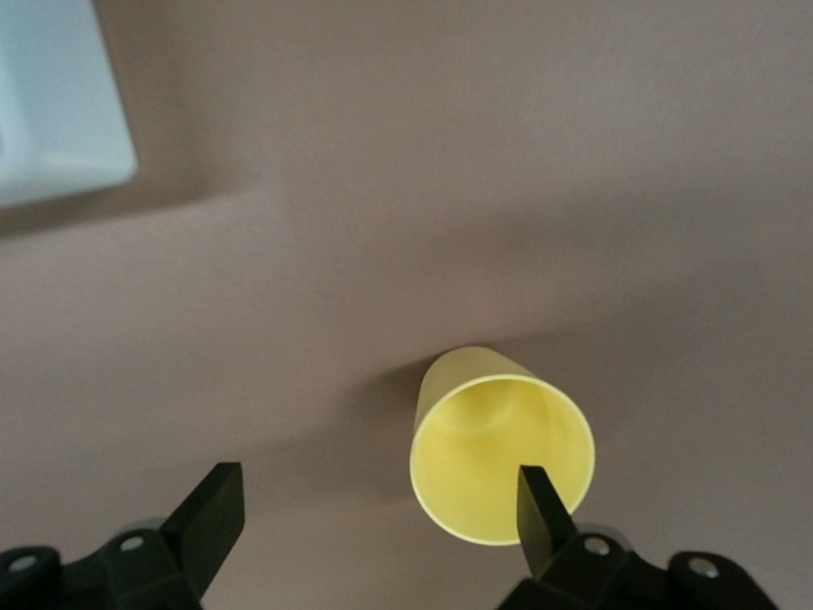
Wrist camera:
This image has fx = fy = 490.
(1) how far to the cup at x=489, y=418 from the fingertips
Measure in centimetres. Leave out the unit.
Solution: 13.3
